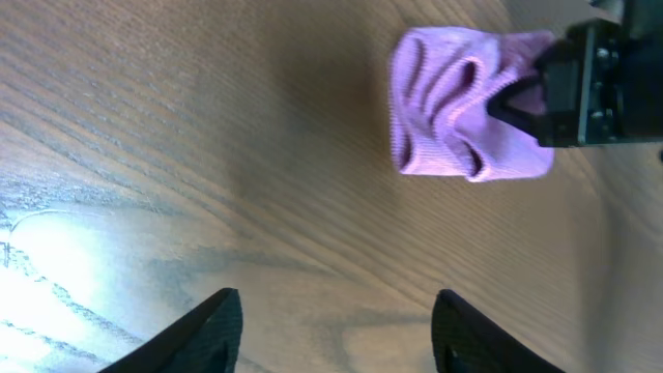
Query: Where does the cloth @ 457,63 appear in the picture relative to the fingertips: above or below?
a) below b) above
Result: b) above
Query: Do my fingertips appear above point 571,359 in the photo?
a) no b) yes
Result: b) yes
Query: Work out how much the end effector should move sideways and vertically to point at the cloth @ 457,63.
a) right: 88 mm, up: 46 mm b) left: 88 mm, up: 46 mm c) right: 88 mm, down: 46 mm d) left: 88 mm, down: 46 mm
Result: a) right: 88 mm, up: 46 mm
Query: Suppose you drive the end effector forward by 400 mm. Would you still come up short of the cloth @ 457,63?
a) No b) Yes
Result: a) No
